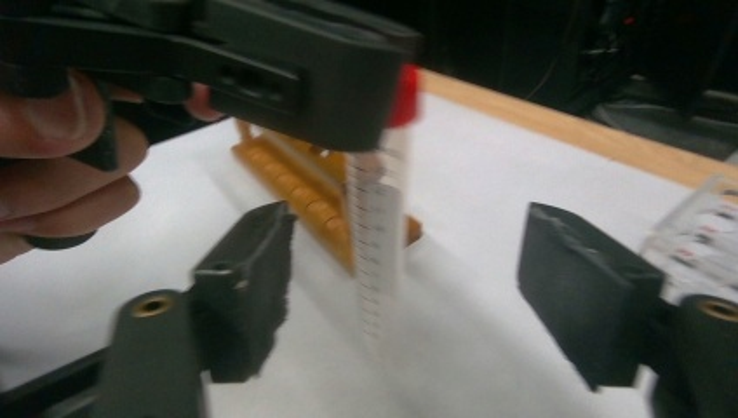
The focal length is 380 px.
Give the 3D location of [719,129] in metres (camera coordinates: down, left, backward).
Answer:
(-0.310, -1.389, -1.486)

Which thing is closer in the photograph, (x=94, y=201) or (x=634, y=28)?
(x=94, y=201)

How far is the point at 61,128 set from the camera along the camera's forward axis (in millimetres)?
64

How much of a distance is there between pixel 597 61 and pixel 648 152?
144.5cm

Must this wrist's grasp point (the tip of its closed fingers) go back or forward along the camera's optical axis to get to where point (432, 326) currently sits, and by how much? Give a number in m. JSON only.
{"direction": "forward", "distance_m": 0.128}

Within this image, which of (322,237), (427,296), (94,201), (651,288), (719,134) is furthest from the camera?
(719,134)

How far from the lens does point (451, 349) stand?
0.23 m

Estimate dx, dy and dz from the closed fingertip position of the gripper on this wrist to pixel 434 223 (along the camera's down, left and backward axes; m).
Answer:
(0.006, -0.046, -0.203)

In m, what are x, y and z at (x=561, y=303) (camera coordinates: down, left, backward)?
(0.026, -0.053, -0.103)

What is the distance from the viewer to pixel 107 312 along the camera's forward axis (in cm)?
27.6

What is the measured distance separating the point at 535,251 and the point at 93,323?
301 mm

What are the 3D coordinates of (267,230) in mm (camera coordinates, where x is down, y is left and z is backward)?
(6, 27, -101)

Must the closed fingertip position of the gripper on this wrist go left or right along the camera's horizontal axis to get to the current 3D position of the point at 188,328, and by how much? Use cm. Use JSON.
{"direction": "left", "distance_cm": 4.5}

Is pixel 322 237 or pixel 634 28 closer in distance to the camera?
pixel 322 237

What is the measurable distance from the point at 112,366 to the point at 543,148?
399 millimetres

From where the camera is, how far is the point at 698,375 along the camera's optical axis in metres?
0.07

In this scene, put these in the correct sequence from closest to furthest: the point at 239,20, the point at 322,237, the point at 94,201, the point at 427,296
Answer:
the point at 239,20, the point at 94,201, the point at 427,296, the point at 322,237

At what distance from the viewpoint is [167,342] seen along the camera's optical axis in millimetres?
72

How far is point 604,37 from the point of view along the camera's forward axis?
161.1 cm

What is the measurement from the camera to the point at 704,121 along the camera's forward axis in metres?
1.55

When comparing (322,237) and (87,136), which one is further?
(322,237)

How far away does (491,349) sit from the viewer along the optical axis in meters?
0.23

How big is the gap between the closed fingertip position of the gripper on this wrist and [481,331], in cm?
15.3

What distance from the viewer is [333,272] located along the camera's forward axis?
0.933 ft

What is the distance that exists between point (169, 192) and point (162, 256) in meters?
0.10

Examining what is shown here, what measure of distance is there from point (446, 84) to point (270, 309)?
553mm
